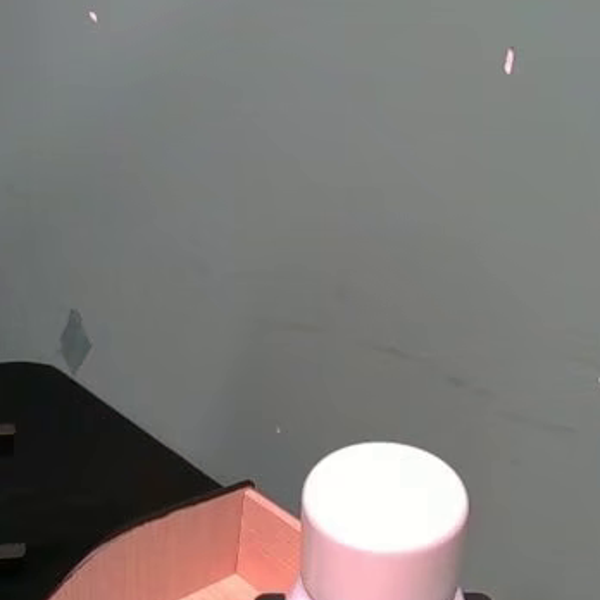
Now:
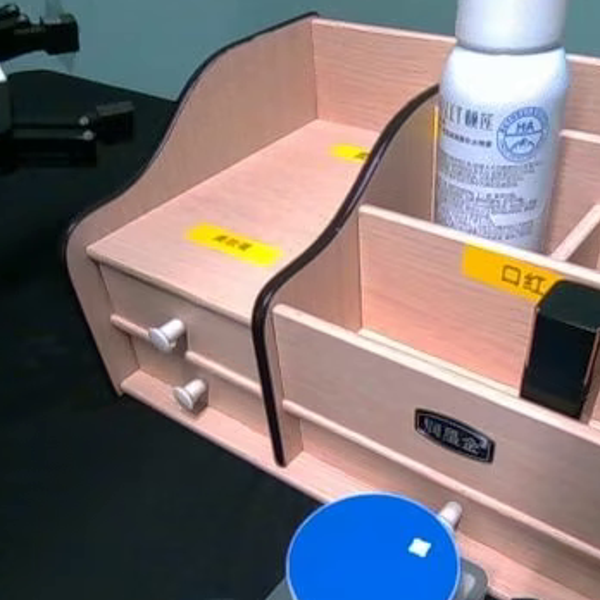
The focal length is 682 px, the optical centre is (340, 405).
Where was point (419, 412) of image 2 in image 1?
out of view
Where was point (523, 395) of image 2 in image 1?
out of view
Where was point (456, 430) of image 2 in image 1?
out of view
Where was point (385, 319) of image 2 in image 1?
out of view
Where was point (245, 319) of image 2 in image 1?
out of view
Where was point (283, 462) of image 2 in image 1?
out of view
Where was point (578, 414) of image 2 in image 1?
out of view
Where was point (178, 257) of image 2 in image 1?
out of view
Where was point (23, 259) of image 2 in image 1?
out of view
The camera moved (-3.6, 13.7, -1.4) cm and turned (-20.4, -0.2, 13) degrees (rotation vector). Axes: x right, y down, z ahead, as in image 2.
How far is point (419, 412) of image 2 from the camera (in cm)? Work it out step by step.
Match in image 1: out of view, so can't triangulate
Estimated depth ≈ 23.1 cm
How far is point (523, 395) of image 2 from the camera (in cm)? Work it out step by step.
Match in image 1: out of view, so can't triangulate
Estimated depth ≈ 20.9 cm
